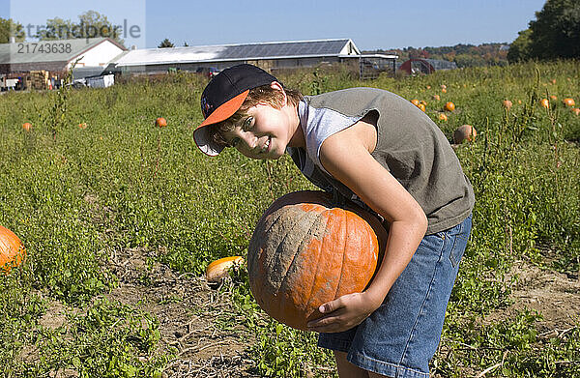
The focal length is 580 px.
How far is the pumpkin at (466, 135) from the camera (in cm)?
885.2
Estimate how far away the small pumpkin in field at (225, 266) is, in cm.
428.9
